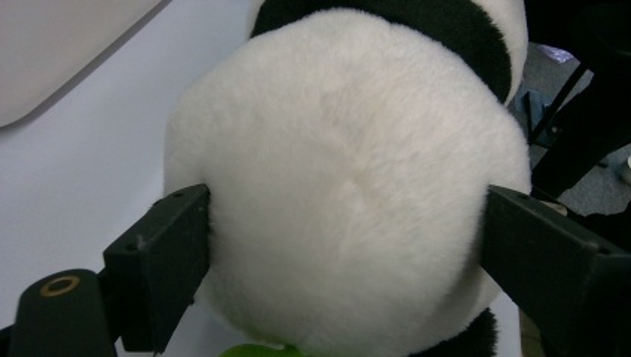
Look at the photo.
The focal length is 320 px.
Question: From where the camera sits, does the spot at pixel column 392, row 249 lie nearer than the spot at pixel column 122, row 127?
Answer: Yes

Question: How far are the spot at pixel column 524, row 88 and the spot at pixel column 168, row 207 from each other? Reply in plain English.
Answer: 169.6 cm or so.

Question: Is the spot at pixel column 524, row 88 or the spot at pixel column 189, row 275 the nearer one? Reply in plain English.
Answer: the spot at pixel column 189, row 275

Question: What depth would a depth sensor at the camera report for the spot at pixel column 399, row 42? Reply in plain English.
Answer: Roughly 9.4 cm from the viewpoint.

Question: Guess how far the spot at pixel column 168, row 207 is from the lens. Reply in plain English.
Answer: Close to 7.7 cm.

